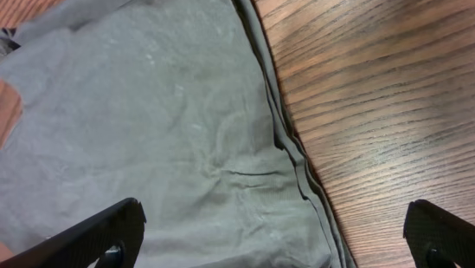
TCP to the grey cloth at 156,129 along tool axis (millimetres): 139
